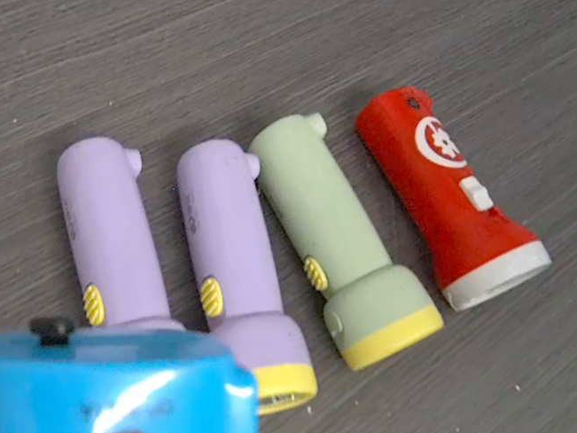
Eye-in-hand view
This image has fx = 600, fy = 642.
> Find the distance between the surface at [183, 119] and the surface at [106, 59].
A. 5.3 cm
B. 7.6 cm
A.
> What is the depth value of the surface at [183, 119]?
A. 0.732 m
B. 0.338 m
B.
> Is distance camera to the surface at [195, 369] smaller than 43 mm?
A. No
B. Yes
A.
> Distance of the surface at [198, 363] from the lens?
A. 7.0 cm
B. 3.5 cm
A.
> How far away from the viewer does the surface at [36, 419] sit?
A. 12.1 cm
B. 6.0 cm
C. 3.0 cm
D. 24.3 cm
B.
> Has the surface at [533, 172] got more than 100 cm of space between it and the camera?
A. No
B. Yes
A.
